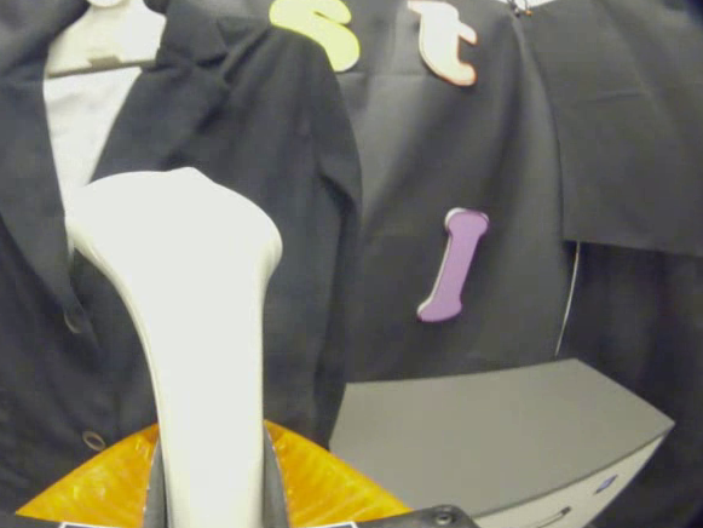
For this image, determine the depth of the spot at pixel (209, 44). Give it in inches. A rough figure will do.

about 10 inches

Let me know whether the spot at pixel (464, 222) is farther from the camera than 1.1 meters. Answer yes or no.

no

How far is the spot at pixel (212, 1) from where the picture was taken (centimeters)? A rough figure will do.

about 59 centimeters

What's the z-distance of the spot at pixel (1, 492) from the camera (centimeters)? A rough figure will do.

about 18 centimeters

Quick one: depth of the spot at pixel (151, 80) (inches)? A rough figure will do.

about 9 inches

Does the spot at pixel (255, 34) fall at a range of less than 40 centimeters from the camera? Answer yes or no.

yes

